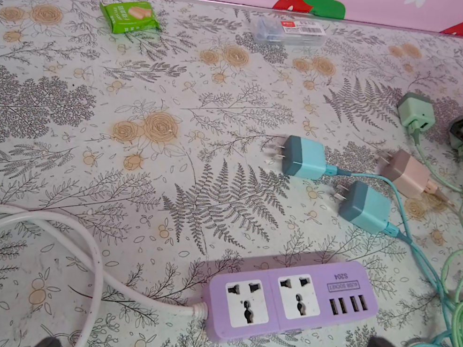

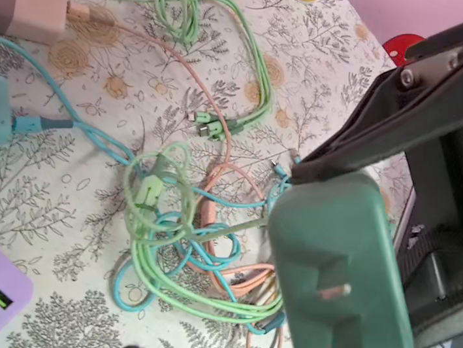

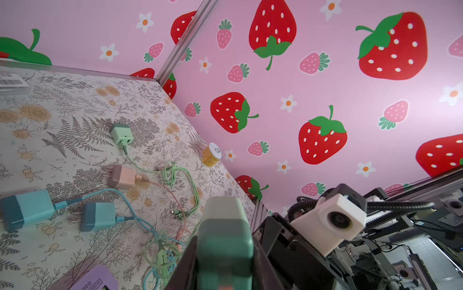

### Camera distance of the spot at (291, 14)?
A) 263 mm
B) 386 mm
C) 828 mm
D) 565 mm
D

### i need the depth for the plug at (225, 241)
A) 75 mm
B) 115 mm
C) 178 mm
A

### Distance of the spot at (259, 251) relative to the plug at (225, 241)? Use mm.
19 mm

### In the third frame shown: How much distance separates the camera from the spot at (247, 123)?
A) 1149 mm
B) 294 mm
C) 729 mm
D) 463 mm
C

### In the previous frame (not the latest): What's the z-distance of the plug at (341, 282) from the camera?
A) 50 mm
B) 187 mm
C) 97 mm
C

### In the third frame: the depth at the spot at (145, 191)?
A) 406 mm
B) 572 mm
A

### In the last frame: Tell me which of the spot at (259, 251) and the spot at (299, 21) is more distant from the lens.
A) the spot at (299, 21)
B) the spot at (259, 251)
A

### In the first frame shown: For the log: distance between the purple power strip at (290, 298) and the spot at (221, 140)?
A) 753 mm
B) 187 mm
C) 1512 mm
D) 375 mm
B

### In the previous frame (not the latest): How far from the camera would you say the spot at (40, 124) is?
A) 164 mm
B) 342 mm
B

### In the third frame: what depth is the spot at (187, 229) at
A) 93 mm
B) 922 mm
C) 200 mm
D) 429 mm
D

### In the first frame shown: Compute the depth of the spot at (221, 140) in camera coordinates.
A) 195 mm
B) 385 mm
B

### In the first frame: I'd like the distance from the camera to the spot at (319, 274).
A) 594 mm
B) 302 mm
B

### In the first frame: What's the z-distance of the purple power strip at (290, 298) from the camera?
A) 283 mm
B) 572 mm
A

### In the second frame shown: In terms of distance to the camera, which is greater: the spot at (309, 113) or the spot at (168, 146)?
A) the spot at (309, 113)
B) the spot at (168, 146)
A

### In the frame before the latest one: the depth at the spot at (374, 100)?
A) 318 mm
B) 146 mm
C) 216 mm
B

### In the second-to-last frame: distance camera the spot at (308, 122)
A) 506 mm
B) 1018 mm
A

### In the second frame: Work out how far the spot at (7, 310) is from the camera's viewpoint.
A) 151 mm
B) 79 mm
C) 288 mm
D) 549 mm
C

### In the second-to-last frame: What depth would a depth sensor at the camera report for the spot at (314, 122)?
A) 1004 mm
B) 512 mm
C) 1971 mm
B

